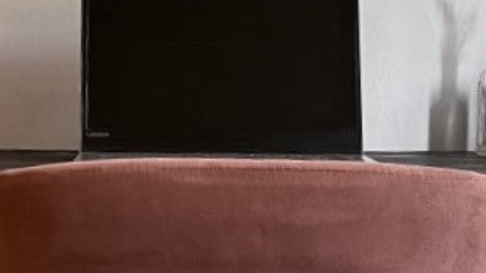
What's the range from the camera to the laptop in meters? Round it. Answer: 2.5m
